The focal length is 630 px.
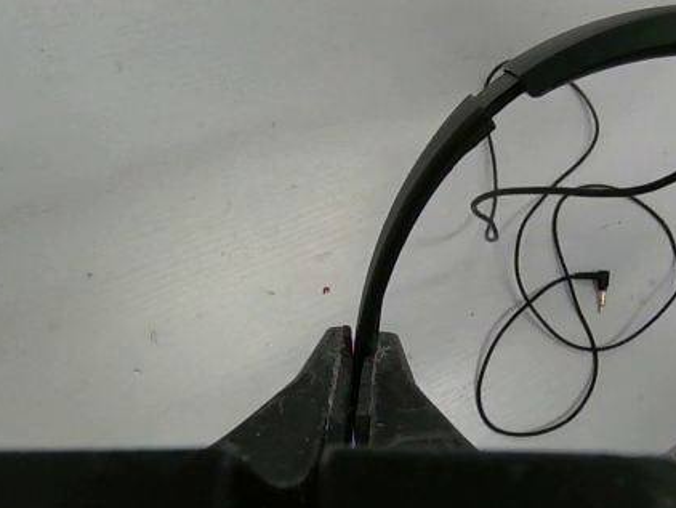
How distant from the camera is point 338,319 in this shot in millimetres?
365

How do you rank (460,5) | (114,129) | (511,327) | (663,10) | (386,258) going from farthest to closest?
(460,5), (511,327), (114,129), (386,258), (663,10)

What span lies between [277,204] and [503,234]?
147 millimetres

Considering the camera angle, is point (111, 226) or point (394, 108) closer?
point (111, 226)

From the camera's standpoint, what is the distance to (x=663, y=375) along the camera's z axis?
413 millimetres

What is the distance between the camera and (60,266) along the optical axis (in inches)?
13.17

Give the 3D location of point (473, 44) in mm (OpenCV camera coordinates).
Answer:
(93, -142, 425)

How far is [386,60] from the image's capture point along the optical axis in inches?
15.99

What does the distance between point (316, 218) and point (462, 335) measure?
0.374ft

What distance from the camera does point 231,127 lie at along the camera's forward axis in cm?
37.2

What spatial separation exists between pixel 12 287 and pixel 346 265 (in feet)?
0.575

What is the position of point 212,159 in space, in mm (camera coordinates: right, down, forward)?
(-70, -53, 365)

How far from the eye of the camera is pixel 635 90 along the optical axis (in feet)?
1.491

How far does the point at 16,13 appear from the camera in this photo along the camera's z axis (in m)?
0.354

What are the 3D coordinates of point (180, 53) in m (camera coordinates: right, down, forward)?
(-0.090, -0.115, 0.373)

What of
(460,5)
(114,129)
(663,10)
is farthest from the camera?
(460,5)

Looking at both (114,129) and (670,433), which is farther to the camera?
(670,433)

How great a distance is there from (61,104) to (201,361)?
0.513 feet

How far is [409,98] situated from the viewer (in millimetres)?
405

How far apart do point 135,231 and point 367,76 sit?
17.0 centimetres

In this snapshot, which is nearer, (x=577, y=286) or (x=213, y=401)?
(x=213, y=401)

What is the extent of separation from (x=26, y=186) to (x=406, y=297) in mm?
215

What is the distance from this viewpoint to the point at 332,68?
1.297ft
